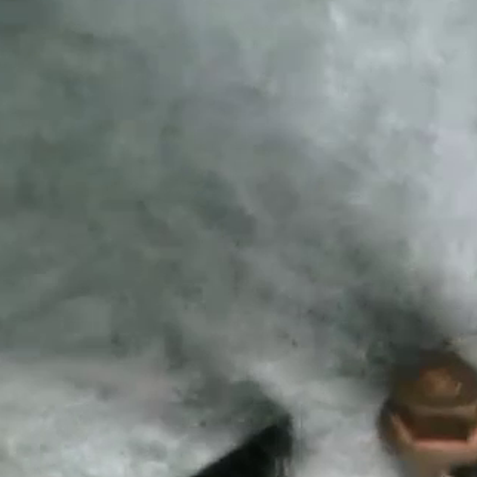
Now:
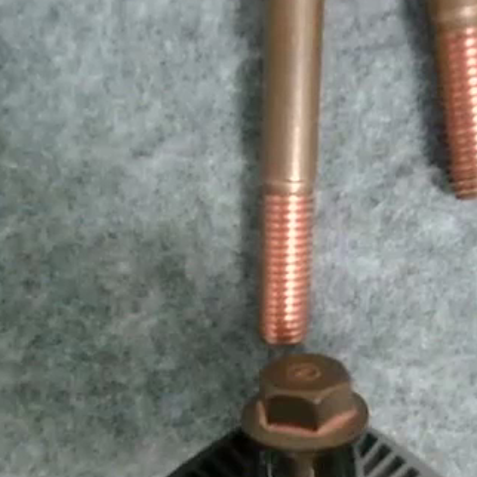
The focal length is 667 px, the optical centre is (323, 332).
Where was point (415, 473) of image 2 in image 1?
on the gripper
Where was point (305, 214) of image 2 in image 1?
out of view
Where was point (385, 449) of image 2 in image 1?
on the gripper
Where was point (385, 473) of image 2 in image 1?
on the gripper
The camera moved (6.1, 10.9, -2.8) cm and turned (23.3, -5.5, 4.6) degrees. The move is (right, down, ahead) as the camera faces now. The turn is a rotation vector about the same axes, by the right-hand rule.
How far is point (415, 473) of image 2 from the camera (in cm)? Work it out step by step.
In image 1: it moves with the camera, so can't triangulate
Depth by eye: about 10.7 cm
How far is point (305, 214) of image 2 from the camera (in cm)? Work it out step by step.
In image 1: out of view, so can't triangulate
Depth by eye: about 11.9 cm
